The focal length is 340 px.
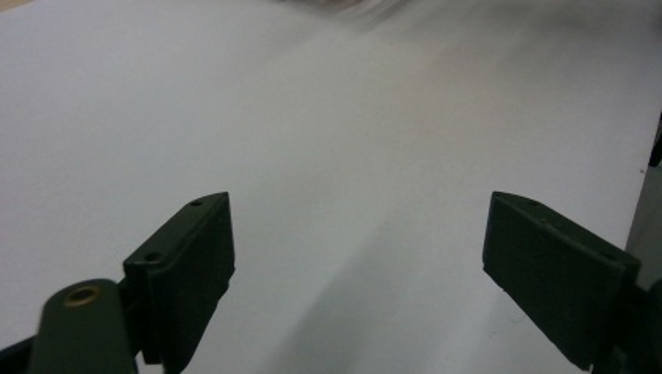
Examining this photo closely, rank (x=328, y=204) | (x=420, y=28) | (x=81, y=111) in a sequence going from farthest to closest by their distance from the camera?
(x=420, y=28)
(x=81, y=111)
(x=328, y=204)

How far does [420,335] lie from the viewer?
0.145 m

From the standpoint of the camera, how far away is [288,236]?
17.4cm

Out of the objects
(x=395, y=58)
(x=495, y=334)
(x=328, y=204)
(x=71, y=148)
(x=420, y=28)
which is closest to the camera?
(x=495, y=334)

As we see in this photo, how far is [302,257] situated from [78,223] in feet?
0.396

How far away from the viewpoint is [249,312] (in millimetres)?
150

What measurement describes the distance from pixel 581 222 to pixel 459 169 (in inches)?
2.70

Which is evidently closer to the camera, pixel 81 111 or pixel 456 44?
pixel 81 111

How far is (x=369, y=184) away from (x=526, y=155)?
10.4 cm

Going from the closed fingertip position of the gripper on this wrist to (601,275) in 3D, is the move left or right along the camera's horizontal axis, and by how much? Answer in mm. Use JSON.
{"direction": "right", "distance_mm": 43}

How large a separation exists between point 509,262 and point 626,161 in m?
0.185

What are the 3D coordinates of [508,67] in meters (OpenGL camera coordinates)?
(0.142, 0.097, -0.271)

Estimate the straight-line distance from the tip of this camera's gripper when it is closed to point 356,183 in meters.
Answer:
0.083

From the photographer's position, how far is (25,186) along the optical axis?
193mm

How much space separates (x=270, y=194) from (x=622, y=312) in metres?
0.156

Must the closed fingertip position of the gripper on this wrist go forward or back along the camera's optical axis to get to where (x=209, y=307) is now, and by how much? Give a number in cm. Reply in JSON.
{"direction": "back", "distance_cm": 3.4}

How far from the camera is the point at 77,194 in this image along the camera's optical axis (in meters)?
0.190

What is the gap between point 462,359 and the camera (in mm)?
139

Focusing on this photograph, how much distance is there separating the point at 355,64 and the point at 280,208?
146mm

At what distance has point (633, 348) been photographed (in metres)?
0.062

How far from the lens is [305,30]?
0.303 metres

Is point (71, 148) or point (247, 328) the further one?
point (71, 148)

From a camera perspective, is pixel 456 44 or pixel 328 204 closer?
pixel 328 204

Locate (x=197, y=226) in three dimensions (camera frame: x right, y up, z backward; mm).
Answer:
(-30, -9, -76)

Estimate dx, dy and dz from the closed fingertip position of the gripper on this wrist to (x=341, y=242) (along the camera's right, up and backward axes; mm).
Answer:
(-5, -20, -59)

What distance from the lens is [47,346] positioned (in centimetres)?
4.8

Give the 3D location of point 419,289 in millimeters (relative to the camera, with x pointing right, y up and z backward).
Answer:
(41, -47, -157)
